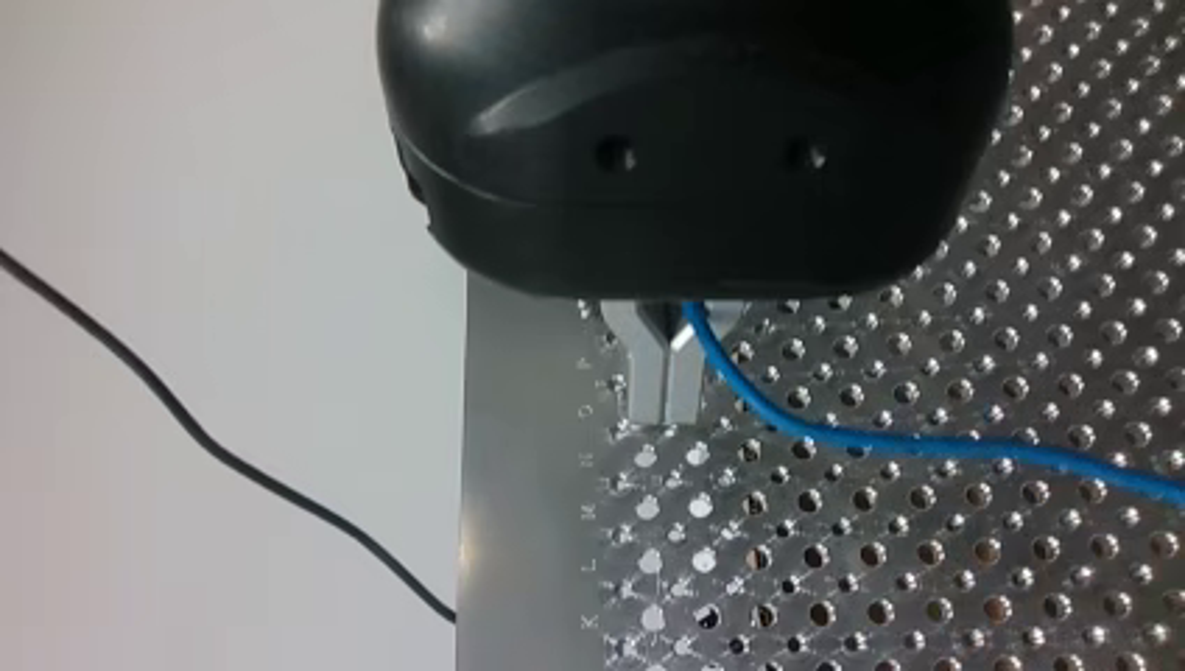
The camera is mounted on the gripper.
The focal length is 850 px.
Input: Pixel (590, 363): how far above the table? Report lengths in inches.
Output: 0.6in
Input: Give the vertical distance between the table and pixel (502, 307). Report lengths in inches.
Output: 0.7in
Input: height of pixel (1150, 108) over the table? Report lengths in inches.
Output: 0.6in
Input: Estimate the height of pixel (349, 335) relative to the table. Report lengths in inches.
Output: 0.0in
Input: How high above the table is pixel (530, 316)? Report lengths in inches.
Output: 0.7in
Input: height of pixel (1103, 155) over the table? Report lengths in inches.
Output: 0.6in
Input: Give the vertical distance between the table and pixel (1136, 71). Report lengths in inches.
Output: 0.7in
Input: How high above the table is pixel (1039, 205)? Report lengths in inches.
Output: 0.6in
